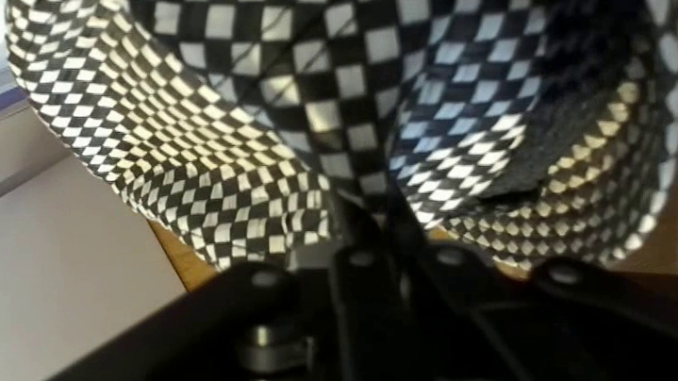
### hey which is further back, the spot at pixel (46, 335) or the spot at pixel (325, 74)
The spot at pixel (46, 335), by depth.

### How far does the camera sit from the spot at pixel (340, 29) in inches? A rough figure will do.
The depth is 5 inches.

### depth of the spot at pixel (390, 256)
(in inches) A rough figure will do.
The camera is 5 inches from the spot at pixel (390, 256).

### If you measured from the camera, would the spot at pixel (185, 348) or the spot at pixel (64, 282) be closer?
The spot at pixel (185, 348), it seems.

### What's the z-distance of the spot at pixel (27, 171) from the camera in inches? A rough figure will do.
The camera is 58 inches from the spot at pixel (27, 171).

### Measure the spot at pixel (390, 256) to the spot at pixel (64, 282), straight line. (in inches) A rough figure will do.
Straight line: 59 inches.

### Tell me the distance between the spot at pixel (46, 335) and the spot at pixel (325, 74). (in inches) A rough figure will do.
approx 57 inches

